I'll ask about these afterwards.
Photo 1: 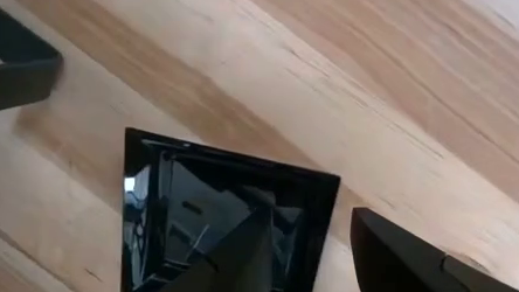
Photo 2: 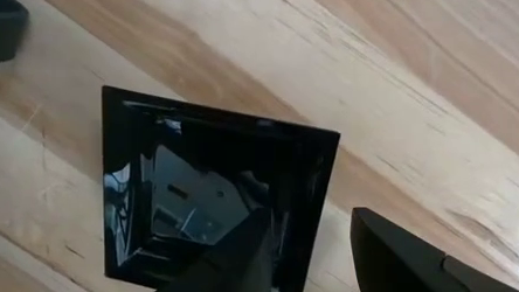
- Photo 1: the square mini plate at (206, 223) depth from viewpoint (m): 0.133
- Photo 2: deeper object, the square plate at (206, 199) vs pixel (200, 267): square plate at (206, 199)
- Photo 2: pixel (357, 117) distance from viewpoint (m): 0.108
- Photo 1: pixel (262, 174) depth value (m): 0.124
